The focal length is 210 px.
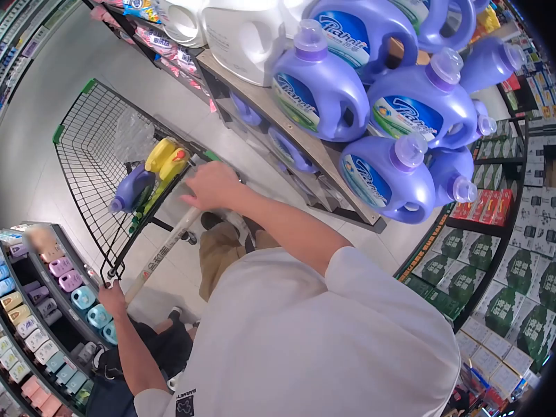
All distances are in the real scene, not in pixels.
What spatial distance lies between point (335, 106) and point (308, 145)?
173 mm

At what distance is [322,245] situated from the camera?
1.186 ft

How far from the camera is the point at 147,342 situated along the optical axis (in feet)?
2.683

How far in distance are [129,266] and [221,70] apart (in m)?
1.721

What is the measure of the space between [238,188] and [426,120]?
15.59 inches

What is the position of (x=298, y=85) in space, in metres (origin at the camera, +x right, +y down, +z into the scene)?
(0.043, -0.232, 0.355)

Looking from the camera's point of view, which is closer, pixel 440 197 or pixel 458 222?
pixel 440 197

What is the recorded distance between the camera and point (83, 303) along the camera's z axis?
1049mm

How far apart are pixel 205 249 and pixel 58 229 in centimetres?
201.5

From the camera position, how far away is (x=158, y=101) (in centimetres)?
153.0

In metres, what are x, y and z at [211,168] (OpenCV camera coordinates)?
(-0.134, -0.082, 0.417)

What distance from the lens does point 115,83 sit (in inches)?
48.06

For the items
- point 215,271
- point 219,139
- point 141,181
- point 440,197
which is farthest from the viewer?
point 219,139

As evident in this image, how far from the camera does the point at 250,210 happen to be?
1.311 ft

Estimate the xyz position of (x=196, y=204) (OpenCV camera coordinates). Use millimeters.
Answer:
(-169, -9, 422)

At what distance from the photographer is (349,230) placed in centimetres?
148.7

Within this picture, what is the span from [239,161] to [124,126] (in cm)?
77.1

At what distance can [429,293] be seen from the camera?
1.106m

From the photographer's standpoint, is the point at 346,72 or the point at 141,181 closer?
the point at 346,72

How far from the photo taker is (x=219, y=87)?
0.784 m

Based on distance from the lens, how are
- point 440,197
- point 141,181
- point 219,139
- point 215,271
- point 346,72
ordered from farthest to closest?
1. point 219,139
2. point 141,181
3. point 215,271
4. point 440,197
5. point 346,72

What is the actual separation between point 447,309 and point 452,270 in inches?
13.92

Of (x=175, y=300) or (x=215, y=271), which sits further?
(x=175, y=300)
